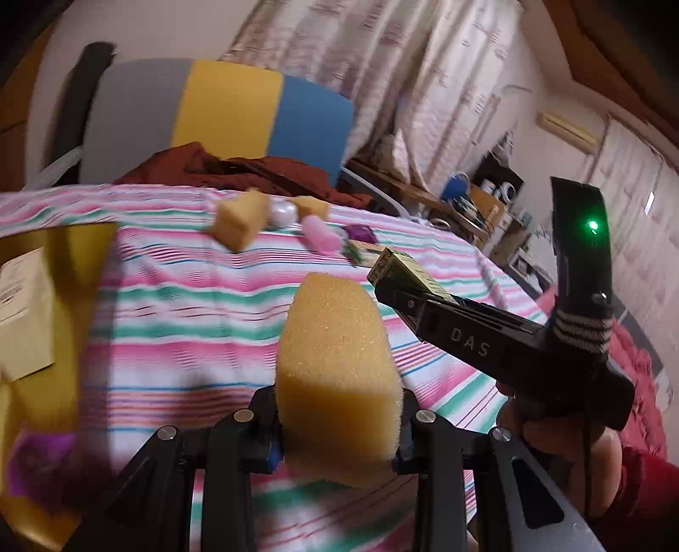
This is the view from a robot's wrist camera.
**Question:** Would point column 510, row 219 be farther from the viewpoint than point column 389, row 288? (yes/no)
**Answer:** Yes

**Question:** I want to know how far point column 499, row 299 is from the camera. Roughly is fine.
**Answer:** ~460 millimetres

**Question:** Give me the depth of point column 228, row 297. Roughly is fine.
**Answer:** ~230 millimetres

